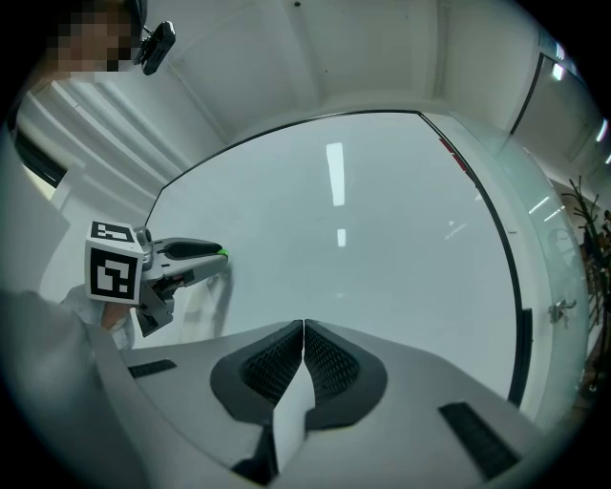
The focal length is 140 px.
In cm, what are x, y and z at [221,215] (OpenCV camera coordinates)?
(-19.5, -7.6, 30.9)

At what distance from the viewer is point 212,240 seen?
289 millimetres

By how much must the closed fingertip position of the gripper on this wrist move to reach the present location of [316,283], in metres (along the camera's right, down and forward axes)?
(0.025, -0.003, 0.091)

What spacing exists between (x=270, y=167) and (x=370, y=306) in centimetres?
35.2

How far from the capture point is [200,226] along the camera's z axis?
32.1cm

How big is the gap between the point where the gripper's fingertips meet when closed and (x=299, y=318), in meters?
0.091

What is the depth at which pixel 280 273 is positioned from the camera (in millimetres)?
217

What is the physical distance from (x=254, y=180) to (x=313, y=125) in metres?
0.250

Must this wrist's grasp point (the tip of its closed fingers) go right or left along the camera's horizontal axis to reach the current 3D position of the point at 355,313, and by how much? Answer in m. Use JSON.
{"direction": "right", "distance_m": 0.073}

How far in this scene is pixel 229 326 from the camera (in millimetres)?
209

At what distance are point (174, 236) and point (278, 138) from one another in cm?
43.7

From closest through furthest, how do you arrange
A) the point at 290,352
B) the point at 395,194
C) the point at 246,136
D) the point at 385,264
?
the point at 290,352
the point at 385,264
the point at 395,194
the point at 246,136

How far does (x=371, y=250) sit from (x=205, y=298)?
305mm

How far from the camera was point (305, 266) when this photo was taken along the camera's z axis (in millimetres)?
210

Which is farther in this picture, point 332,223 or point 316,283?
point 332,223

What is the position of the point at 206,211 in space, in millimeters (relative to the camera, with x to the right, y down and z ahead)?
(-258, -96, 336)

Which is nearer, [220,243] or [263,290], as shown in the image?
[263,290]

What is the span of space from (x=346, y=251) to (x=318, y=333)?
135mm

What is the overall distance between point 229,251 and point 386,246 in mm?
270

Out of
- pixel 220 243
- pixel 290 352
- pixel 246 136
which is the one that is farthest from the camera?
pixel 246 136

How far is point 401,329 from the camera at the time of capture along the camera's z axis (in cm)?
14.6

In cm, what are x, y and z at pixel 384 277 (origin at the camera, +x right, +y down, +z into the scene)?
(10.6, 4.0, 17.5)

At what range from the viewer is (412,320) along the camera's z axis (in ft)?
0.478

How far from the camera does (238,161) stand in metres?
0.384

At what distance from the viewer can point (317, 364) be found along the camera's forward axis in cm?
8.3

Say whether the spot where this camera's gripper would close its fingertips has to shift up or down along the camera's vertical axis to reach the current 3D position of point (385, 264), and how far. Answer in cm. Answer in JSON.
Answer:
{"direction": "up", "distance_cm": 3.1}
